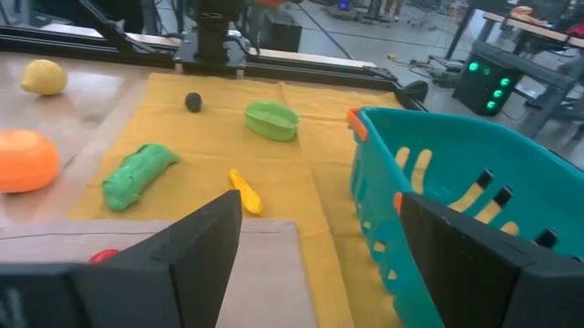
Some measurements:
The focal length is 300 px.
**Question:** Check whether the distance from the camera to the spot at pixel (167, 20) exceeds 4000 mm.
**Answer:** no

**Question:** Check whether the distance from the camera to the spot at pixel (346, 222) exceeds 500 mm.
**Answer:** no

**Question:** Check whether the distance from the camera to the spot at pixel (562, 199) exceeds 500 mm.
**Answer:** no

**Question:** Check whether the distance from the camera to the spot at pixel (358, 189) exceeds 100 mm.
**Answer:** yes

**Question:** Check whether the distance from the camera to the spot at pixel (38, 128) exceeds 700 mm.
**Answer:** no

